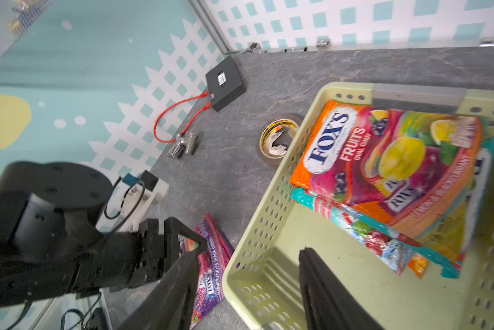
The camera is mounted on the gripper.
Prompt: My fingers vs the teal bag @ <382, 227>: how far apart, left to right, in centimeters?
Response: 13.2 centimeters right.

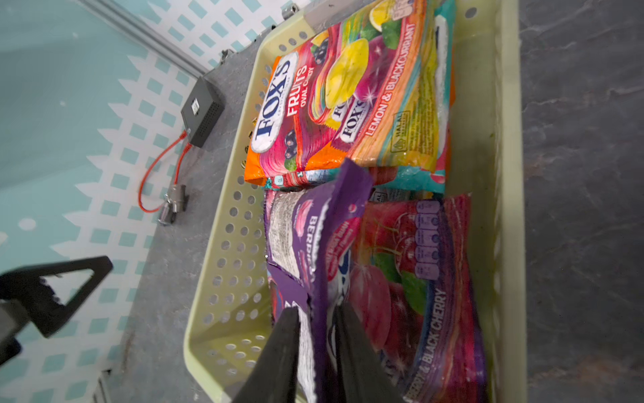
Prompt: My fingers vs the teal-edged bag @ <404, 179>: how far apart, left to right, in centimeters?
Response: 4.9 centimeters right.

